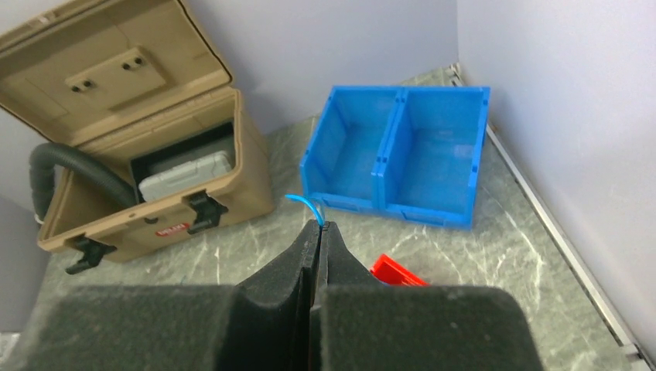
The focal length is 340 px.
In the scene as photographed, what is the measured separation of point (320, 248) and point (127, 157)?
818 mm

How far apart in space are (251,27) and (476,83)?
1.578ft

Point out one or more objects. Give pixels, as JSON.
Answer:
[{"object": "short blue wire", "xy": [305, 201]}]

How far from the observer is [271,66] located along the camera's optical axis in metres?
0.718

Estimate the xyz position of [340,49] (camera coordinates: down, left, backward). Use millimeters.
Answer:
(-287, -14, -717)

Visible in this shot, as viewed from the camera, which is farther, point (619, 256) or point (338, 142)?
point (338, 142)

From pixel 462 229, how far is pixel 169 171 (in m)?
0.570

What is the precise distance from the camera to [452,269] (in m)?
0.551

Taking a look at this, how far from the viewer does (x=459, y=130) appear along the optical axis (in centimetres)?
66.8

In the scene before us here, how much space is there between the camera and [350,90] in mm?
680

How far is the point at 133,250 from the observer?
0.730m

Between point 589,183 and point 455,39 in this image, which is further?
point 455,39

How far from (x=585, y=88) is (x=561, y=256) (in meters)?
0.260

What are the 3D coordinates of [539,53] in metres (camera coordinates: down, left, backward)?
(-0.179, -0.282, -0.456)

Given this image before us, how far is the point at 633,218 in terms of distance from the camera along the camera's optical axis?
15.25 inches

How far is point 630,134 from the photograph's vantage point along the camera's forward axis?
0.348 metres

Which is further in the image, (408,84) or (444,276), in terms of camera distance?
(408,84)

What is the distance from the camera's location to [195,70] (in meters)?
0.701
